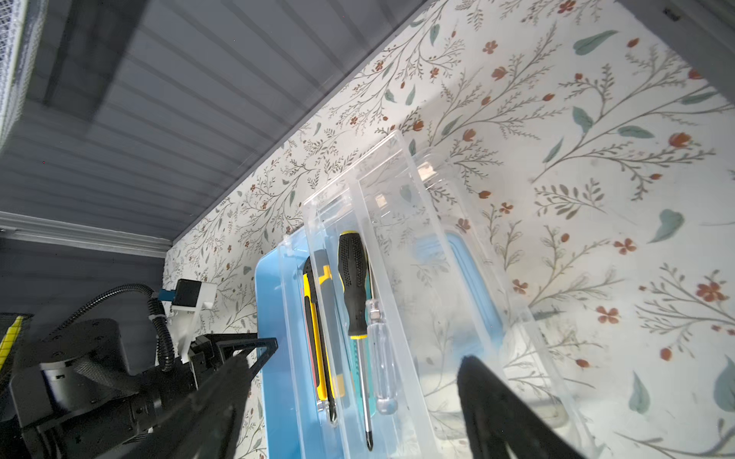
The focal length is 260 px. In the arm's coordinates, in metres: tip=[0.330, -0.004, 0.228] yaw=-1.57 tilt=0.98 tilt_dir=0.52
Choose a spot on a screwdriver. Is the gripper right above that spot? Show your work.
Screwdriver: at (353, 263)
Going straight down, the gripper lands at: (481, 337)
Gap right in the image ≈ -0.104 m
Gap up in the image ≈ 0.072 m
Image right, in the arm's axes = (cos(yaw), sin(yaw)) = (cos(-1.57), sin(-1.57)) = (0.001, -1.000)
Image up, in the arm's axes = (-sin(yaw), cos(yaw)) = (1.000, 0.001)
Move = gap right × image right + gap up × image up = -0.104 × (0.001, -1.000) + 0.072 × (1.000, 0.001) = (0.072, 0.104) m
New position = tip + move = (0.330, -0.004) + (0.072, 0.104) = (0.402, 0.100) m
Length of the move = √(0.072² + 0.104²) = 0.126 m
Lined up (within 0.02 m)? 0.126 ≥ 0.02, so no
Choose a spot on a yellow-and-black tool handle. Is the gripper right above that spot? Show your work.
Yellow-and-black tool handle: at (320, 360)
Going straight down, the gripper lands at: (481, 337)
Gap right in the image ≈ -0.173 m
Gap up in the image ≈ -0.026 m
Image right, in the arm's axes = (cos(yaw), sin(yaw)) = (cos(-1.57), sin(-1.57)) = (0.001, -1.000)
Image up, in the arm's axes = (-sin(yaw), cos(yaw)) = (1.000, 0.001)
Move = gap right × image right + gap up × image up = -0.173 × (0.001, -1.000) + (-0.026) × (1.000, 0.001) = (-0.026, 0.173) m
New position = tip + move = (0.330, -0.004) + (-0.026, 0.173) = (0.304, 0.169) m
Length of the move = √((-0.026)² + 0.173²) = 0.175 m
Lined up (within 0.02 m)? 0.175 ≥ 0.02, so no
